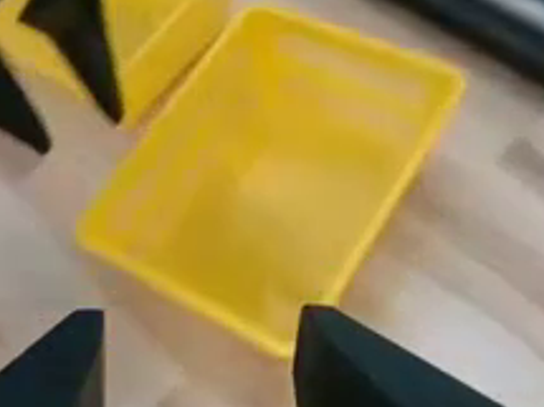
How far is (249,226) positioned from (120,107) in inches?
3.88

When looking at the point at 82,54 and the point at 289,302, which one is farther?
the point at 289,302

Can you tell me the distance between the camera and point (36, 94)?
0.471m

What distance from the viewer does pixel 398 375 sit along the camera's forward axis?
8.6 centimetres

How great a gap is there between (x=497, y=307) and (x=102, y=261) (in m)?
0.185

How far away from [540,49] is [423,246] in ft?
0.396

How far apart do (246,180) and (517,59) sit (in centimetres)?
15.0

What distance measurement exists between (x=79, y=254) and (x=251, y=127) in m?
0.113

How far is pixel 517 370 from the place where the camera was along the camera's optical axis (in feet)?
1.215

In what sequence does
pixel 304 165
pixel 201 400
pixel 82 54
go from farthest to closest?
pixel 304 165 → pixel 201 400 → pixel 82 54

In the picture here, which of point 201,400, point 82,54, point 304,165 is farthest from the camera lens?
point 304,165

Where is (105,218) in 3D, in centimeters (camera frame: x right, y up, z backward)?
(-7.9, -0.7, -38.2)

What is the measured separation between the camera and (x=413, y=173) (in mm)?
391

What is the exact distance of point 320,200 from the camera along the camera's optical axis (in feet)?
1.373

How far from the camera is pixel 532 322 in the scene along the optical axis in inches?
15.01

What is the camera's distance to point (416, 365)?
8.9 cm

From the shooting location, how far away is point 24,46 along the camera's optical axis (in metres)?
0.460

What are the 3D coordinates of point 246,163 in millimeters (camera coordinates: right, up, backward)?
(-15, 21, -434)

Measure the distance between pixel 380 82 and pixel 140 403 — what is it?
19.0cm

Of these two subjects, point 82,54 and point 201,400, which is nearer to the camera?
point 82,54

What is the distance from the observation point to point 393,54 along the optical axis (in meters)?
0.396

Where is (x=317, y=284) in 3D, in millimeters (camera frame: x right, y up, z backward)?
(19, -38, -396)

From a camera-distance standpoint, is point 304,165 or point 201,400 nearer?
point 201,400
